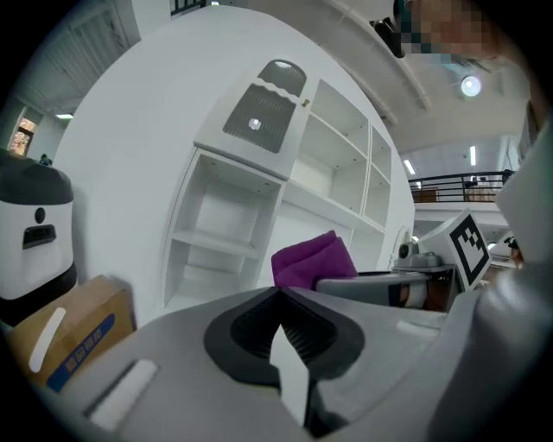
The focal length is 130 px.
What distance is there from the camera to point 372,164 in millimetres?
577

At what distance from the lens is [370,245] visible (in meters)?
0.721

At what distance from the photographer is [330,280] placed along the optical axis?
0.356 ft

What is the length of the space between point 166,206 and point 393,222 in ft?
6.301

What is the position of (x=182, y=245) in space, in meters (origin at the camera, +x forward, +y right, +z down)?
(0.402, -0.343, 0.083)

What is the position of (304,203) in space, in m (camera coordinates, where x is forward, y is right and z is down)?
(0.598, 0.123, -0.090)

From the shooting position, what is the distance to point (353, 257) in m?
0.807

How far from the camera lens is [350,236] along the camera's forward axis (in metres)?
0.879

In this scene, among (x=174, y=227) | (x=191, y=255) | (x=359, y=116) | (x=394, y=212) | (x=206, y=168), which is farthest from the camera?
(x=394, y=212)

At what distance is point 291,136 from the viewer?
38.4cm

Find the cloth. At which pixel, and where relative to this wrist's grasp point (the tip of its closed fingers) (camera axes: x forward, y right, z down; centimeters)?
(313, 259), offset (1.5, 2.7, -1.6)

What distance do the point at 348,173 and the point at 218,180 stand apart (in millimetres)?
691

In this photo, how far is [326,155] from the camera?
660 mm

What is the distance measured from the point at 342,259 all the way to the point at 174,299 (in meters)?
0.523

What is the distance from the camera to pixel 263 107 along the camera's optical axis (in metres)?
0.345

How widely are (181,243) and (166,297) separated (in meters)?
0.184

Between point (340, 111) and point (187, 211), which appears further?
point (340, 111)

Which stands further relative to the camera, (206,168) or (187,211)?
(206,168)
